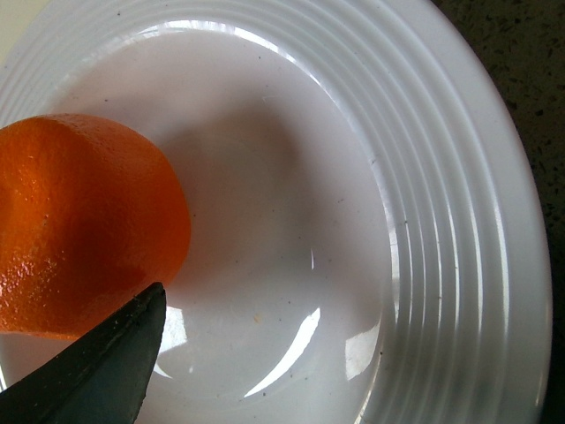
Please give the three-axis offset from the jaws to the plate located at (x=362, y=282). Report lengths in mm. 15 right, then 4 up, then 1 forward
